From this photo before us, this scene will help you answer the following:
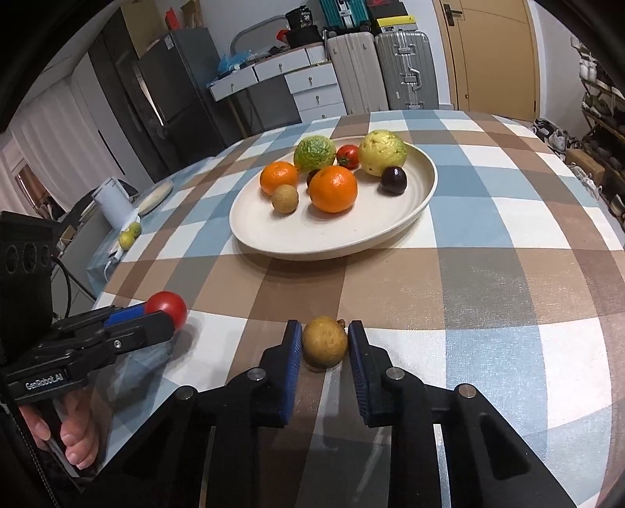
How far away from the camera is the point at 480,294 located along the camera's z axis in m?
0.13

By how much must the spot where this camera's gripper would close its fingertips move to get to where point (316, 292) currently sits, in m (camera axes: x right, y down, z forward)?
(-0.006, -0.022, 0.036)

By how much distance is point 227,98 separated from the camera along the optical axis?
1483mm

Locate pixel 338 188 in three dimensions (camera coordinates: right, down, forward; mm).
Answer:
(12, -65, 184)

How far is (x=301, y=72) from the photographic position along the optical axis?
1.22 metres

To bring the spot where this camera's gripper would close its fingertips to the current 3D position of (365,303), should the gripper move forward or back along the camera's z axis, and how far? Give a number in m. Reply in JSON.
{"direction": "forward", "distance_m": 0.020}

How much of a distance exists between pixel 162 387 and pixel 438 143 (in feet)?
1.35

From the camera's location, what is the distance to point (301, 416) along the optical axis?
4.45 inches

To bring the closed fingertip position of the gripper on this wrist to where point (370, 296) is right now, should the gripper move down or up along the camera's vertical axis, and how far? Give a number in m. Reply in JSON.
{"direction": "up", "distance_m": 0.020}

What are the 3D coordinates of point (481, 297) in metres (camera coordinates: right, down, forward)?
(0.098, 0.017, 0.127)

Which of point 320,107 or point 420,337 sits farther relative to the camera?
point 320,107

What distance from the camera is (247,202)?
24.2 centimetres

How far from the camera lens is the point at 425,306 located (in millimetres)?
136

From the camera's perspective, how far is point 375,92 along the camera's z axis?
1260 mm

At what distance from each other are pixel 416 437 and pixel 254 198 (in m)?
0.26

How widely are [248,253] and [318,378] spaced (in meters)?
0.14

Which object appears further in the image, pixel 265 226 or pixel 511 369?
pixel 265 226

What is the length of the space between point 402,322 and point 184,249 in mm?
256

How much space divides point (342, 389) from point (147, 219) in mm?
867

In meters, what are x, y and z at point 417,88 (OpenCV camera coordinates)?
(0.611, -1.183, 1.139)

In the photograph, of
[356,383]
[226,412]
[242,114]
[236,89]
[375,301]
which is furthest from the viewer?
[242,114]

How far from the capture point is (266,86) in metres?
1.66

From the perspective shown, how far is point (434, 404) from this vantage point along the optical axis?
2.62 inches

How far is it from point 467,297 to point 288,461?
14.1 cm

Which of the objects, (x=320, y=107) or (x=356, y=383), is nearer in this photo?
(x=356, y=383)

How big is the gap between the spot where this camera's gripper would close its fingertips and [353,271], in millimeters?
57

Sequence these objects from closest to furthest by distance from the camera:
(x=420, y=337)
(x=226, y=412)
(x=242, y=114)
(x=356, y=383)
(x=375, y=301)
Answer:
1. (x=226, y=412)
2. (x=356, y=383)
3. (x=420, y=337)
4. (x=375, y=301)
5. (x=242, y=114)
